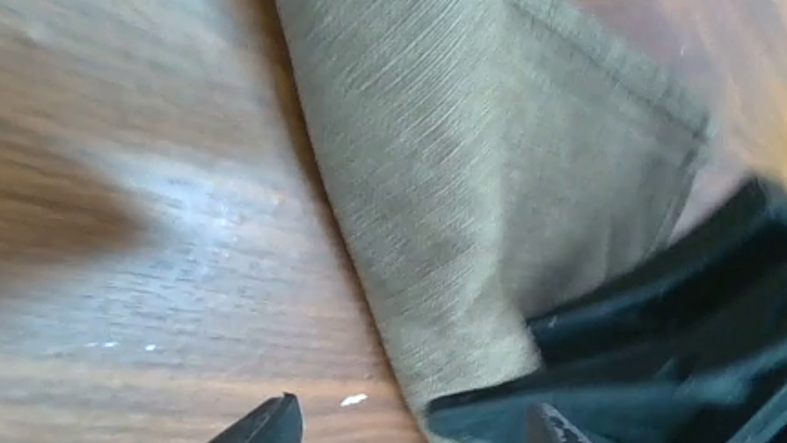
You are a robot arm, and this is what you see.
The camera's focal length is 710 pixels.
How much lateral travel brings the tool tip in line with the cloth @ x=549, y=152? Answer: Something like 4.1 cm to the right.
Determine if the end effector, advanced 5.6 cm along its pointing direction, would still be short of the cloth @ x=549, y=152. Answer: Yes
